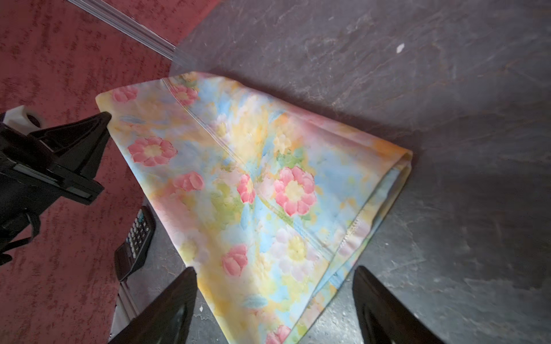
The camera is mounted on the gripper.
I'm trying to tell which is farther from the camera, the surface at x=47, y=100 or the surface at x=405, y=140.
The surface at x=47, y=100.
From where this photo was taken, how far away is the surface at x=91, y=43?
~21.7 inches.
is the camera less than 6 inches away from the surface at x=238, y=194
No.
Next, the distance between the surface at x=499, y=119 and the surface at x=91, y=43.
~33.4 inches.
I want to know how far the surface at x=405, y=150 is from the camera.
~5.7 inches.
